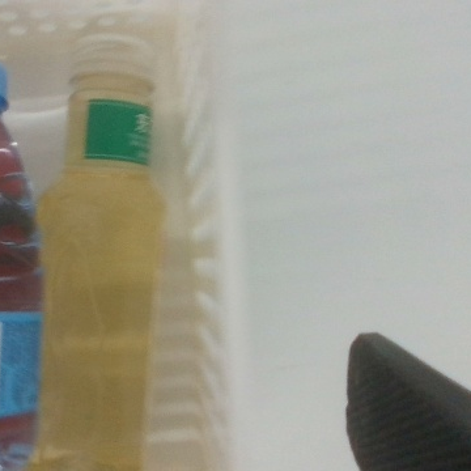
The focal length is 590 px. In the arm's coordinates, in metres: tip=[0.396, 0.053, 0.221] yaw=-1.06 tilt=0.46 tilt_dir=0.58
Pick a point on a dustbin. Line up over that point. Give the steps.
Dustbin: pixel (199, 196)
Where the gripper would land: (176, 329)
Gap right in the picture ~ 0.014 m
Gap up in the picture ~ 0.069 m
Picture right, in the arm's axes = (cos(yaw), sin(yaw)) = (cos(-1.06), sin(-1.06)) = (0.489, -0.872)
Picture up, in the arm's axes = (-sin(yaw), cos(yaw)) = (0.872, 0.489)
Move = gap right * picture right + gap up * picture up = 0.014 * (0.489, -0.872) + 0.069 * (0.872, 0.489) = (0.067, 0.022) m
Target = tip + move = (0.396, 0.053) + (0.067, 0.022) = (0.463, 0.075) m
Length of the move = sqrt(0.067**2 + 0.022**2) = 0.071 m
Already lined up (within 0.02 m)? 0.071 >= 0.02, so no
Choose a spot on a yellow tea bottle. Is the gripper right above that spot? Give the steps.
Yellow tea bottle: pixel (104, 301)
Where the gripper would land: (176, 329)
Gap right in the picture ~ -0.029 m
Gap up in the picture ~ 0.016 m
Picture right, in the arm's axes = (cos(yaw), sin(yaw)) = (cos(-1.06), sin(-1.06)) = (0.489, -0.872)
Picture up, in the arm's axes = (-sin(yaw), cos(yaw)) = (0.872, 0.489)
Move = gap right * picture right + gap up * picture up = -0.029 * (0.489, -0.872) + 0.016 * (0.872, 0.489) = (0.000, 0.033) m
Target = tip + move = (0.396, 0.053) + (0.000, 0.033) = (0.396, 0.086) m
Length of the move = sqrt(0.000**2 + 0.033**2) = 0.033 m
Lined up (within 0.02 m)? 0.033 >= 0.02, so no
